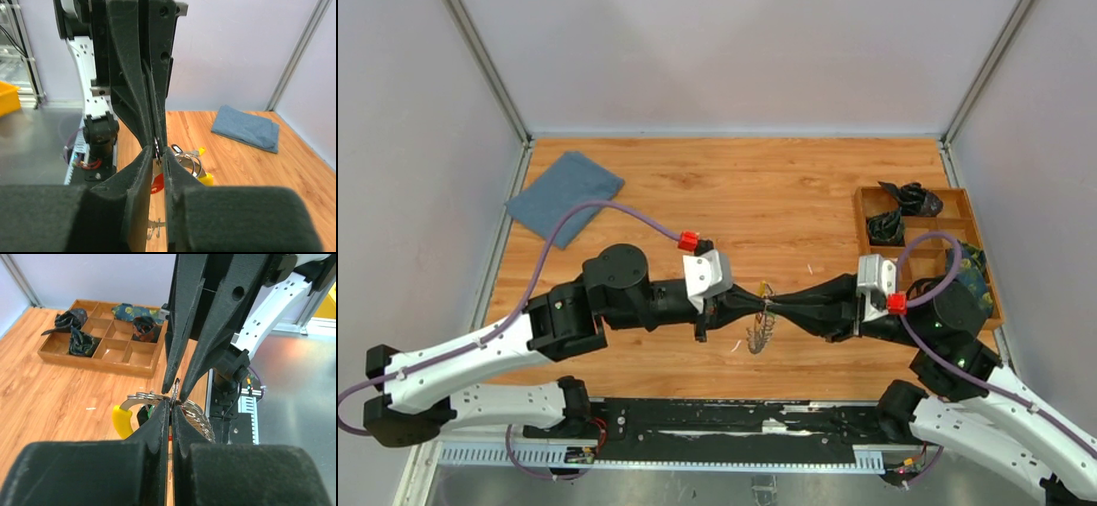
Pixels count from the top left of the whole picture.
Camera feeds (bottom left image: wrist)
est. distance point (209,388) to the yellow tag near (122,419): 0.403 m
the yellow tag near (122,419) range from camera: 0.192 m
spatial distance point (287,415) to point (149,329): 0.443 m
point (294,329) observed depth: 0.694 m
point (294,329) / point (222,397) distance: 0.393 m
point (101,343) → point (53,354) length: 0.138 m
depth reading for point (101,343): 0.612 m
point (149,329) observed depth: 0.615 m
